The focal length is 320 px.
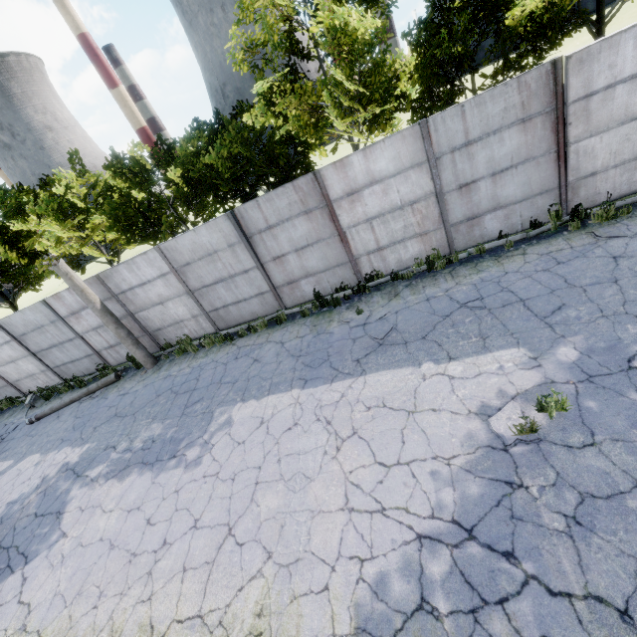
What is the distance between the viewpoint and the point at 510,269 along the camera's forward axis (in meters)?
7.91

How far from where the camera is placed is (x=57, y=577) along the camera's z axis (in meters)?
6.18

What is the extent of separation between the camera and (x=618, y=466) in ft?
12.9

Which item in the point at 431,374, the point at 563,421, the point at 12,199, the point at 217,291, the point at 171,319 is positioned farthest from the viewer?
the point at 12,199

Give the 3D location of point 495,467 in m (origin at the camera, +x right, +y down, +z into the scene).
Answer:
(2.50, 2.10, 4.50)

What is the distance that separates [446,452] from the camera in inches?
195

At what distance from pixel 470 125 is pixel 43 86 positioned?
111 metres

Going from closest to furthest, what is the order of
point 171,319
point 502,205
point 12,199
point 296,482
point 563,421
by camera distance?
1. point 563,421
2. point 296,482
3. point 502,205
4. point 171,319
5. point 12,199

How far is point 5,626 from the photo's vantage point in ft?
19.0

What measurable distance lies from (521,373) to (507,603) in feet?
10.9

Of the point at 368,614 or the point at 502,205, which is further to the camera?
the point at 502,205

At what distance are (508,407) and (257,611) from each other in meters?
4.68

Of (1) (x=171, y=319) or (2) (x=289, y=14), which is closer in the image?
(2) (x=289, y=14)

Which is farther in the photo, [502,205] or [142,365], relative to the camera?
[142,365]

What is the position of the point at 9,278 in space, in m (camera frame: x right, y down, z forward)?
(-18.31, -2.39, 18.88)

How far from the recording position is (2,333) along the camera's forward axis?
13.6 meters

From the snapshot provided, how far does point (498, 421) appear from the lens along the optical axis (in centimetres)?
496

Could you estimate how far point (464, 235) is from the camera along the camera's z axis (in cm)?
927

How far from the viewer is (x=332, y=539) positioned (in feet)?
15.2

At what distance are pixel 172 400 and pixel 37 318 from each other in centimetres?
810

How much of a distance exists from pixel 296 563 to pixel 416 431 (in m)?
2.71

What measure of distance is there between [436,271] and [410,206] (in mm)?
1992

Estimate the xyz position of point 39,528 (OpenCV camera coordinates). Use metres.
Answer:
(-6.63, 4.98, 7.57)
